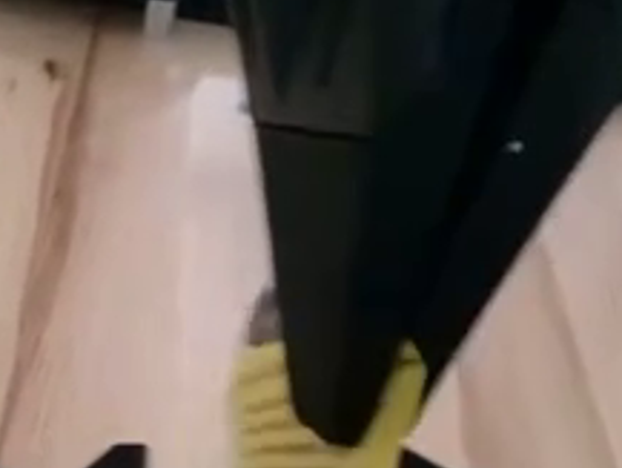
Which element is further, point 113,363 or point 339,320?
point 113,363

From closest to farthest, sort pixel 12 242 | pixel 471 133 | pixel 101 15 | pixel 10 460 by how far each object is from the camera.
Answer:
1. pixel 471 133
2. pixel 10 460
3. pixel 12 242
4. pixel 101 15

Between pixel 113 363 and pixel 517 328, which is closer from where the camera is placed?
pixel 113 363

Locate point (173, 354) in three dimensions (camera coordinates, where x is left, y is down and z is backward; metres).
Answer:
(0.042, 0.036, -0.276)

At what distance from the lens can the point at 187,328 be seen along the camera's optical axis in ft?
0.940

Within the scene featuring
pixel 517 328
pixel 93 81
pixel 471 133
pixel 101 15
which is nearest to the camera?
pixel 471 133

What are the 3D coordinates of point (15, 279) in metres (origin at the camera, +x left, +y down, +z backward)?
(0.092, 0.014, -0.281)

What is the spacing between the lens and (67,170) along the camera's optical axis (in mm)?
328

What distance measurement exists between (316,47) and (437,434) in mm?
203

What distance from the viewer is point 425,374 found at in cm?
10.5

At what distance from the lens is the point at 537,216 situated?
10.4 cm

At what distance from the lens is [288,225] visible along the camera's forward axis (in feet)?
0.344

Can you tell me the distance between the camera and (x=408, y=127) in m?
0.095

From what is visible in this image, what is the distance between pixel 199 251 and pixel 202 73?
0.112 metres

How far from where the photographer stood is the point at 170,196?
0.332 m

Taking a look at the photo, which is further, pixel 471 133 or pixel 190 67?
pixel 190 67

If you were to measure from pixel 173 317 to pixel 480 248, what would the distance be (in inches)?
7.75

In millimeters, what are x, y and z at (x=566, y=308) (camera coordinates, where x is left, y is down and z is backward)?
(-89, 27, -344)

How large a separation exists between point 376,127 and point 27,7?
34.8 cm

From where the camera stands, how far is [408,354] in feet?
0.340

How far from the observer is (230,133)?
37.1 cm

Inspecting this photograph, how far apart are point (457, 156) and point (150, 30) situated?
1.102 ft

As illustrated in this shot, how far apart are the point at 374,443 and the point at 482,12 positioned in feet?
0.153
